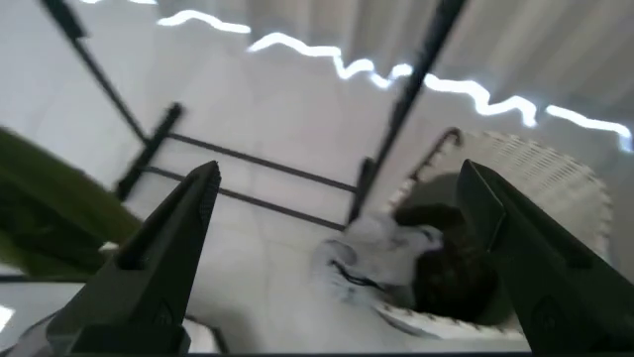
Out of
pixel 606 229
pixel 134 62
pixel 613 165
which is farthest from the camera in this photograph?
pixel 134 62

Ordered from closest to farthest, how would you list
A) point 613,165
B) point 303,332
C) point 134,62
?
1. point 303,332
2. point 613,165
3. point 134,62

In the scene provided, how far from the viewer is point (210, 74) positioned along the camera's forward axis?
49.37 inches

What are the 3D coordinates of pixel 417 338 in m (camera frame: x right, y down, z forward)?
(0.279, 0.433, 0.859)

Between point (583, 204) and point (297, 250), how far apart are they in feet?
2.275

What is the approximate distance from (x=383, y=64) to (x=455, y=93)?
0.317 meters

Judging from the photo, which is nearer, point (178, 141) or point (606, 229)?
point (606, 229)

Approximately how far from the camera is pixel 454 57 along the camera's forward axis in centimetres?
118.5

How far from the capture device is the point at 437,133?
3.897 ft

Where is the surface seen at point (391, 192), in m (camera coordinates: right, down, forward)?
(0.255, 0.046, 1.058)

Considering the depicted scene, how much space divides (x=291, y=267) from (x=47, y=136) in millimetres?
957

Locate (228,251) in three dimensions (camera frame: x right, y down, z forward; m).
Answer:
(-0.253, 0.214, 0.940)

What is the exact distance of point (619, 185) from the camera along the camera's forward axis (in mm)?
1036

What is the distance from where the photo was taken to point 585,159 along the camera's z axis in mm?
1171

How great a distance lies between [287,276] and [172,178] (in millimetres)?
487

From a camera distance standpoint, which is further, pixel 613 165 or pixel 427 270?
pixel 613 165

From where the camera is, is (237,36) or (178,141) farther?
(237,36)

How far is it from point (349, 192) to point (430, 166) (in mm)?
491

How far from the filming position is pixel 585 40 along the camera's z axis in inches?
38.65

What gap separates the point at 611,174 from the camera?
1081 millimetres

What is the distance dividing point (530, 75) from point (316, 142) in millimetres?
803

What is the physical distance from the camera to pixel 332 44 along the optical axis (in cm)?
129.0

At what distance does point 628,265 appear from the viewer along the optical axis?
937mm
